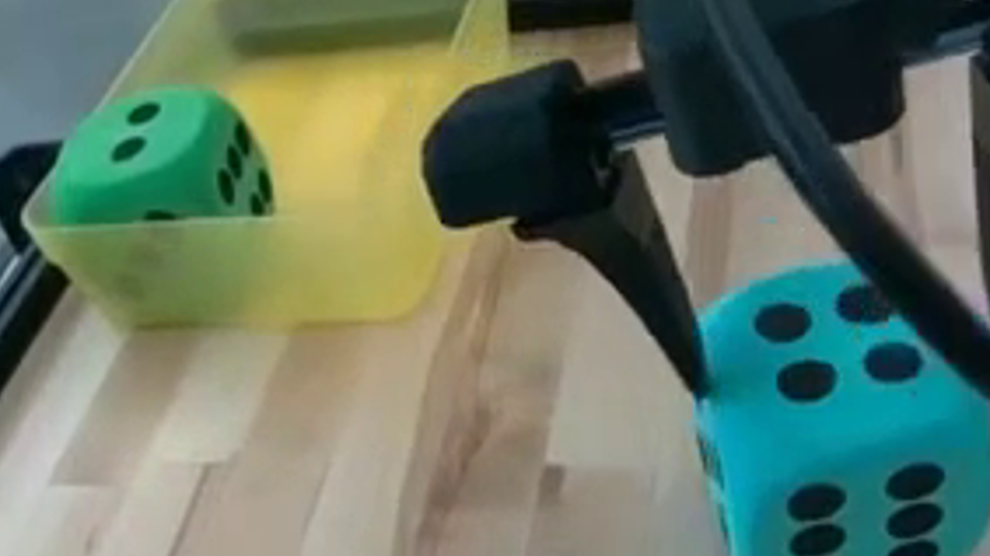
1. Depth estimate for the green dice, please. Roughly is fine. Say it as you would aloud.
forty-nine centimetres
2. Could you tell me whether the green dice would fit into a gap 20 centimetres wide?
yes
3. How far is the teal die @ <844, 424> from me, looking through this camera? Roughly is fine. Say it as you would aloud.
thirty-two centimetres
